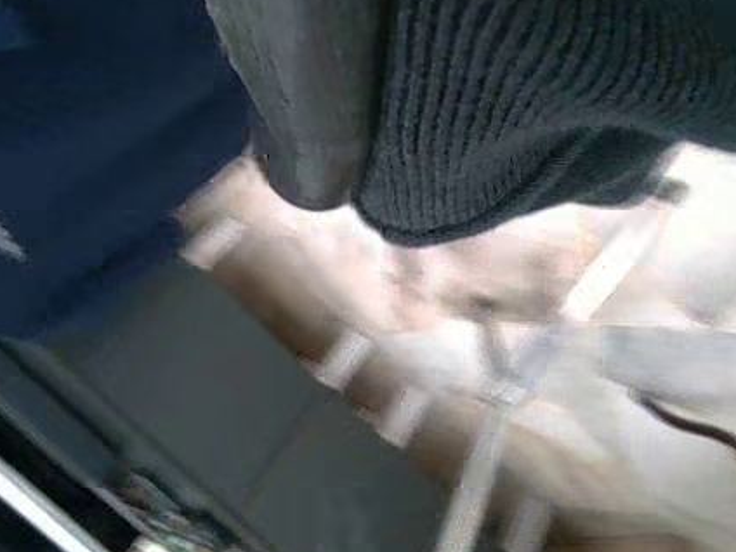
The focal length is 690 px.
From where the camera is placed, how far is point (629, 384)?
124.0cm

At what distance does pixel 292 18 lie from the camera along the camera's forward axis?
7.8 centimetres

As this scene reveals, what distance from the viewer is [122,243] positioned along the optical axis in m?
0.893

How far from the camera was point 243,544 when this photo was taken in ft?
4.035

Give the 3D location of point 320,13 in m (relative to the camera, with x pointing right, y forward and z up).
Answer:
(-0.005, 0.077, 0.030)

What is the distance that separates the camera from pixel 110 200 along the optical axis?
85.2 cm

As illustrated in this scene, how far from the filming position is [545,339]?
0.959 meters

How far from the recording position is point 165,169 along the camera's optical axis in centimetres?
91.6

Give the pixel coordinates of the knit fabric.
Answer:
[584,13]

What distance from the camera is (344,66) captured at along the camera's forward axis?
84 millimetres

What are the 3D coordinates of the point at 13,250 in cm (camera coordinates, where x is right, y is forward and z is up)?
(-40.6, 76.5, 2.8)
